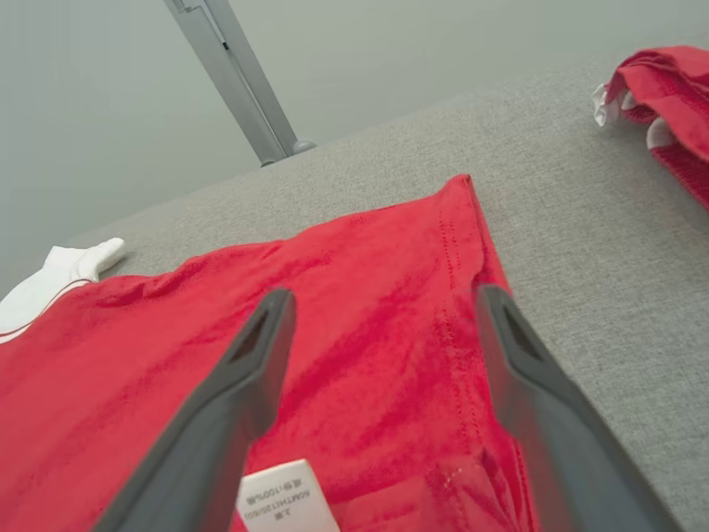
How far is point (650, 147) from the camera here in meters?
0.228

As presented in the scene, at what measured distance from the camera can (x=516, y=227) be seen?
9.12 inches

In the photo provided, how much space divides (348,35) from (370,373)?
580 millimetres

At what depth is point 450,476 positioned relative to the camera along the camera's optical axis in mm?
139

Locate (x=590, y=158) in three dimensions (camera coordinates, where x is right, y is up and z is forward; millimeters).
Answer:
(132, 60, 251)

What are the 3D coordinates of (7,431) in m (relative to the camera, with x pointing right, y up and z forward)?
(-0.199, -0.095, 0.261)

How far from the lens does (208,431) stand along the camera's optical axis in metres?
0.070

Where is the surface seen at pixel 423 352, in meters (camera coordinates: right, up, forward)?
(0.028, -0.035, 0.182)

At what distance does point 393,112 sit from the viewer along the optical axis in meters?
0.716

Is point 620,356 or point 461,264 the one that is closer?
point 620,356

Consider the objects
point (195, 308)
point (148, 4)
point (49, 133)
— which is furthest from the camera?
point (49, 133)

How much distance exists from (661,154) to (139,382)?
11.49 inches

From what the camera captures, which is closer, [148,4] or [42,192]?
[148,4]

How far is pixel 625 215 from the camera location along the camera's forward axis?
21.2 centimetres

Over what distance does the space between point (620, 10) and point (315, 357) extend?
0.693 meters

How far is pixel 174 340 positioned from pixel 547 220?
208 mm

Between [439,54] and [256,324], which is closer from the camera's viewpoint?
[256,324]

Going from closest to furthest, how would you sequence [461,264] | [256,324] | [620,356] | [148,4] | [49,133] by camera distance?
[256,324]
[620,356]
[461,264]
[148,4]
[49,133]

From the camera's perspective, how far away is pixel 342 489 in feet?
0.535

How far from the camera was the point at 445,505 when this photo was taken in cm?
14.0

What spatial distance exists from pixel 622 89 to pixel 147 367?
0.945ft

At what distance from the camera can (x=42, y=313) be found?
0.321 metres

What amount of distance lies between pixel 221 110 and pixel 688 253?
0.660 metres
